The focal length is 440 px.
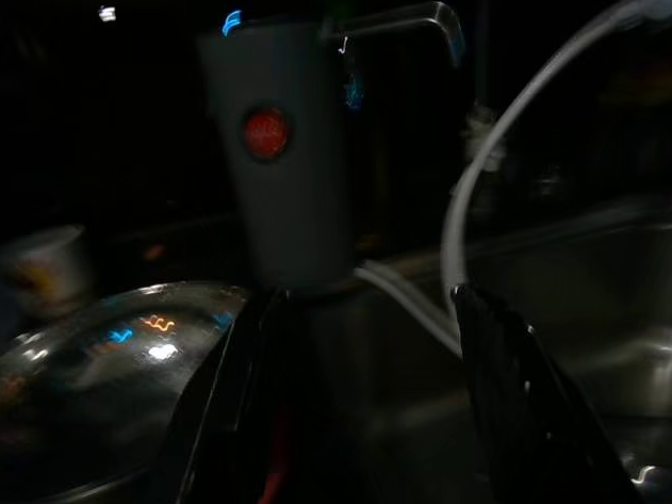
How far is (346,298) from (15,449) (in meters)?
0.30

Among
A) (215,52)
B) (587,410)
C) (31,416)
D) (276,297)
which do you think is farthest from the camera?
(215,52)

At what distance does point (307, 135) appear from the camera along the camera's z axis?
370 mm

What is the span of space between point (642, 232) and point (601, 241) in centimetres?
5.4

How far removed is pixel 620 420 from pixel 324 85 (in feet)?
1.64

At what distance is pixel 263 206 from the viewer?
1.293 feet

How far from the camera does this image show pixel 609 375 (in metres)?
0.55

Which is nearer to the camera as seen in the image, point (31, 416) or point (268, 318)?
point (268, 318)

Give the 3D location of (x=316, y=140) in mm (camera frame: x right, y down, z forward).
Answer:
(-17, -98, 377)

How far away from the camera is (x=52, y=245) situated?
1.427 feet

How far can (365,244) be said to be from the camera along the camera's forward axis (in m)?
0.50

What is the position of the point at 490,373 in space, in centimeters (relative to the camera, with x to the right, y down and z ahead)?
(3.1, 2.4, 8.6)

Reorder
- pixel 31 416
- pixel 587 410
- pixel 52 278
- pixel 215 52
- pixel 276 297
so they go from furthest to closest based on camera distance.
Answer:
pixel 52 278 → pixel 215 52 → pixel 31 416 → pixel 276 297 → pixel 587 410

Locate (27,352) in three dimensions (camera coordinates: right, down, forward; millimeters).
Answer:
(-177, 57, 247)

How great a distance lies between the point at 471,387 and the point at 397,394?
42.8 cm

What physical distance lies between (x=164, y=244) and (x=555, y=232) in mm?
472

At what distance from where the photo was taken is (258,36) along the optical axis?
1.097ft

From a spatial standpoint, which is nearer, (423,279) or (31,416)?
(31,416)

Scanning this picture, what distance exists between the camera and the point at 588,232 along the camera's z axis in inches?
20.42

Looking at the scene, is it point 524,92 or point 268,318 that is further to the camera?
point 524,92

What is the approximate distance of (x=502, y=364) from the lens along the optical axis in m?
0.08

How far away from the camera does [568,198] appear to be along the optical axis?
55.0 centimetres

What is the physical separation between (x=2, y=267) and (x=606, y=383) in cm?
69.7
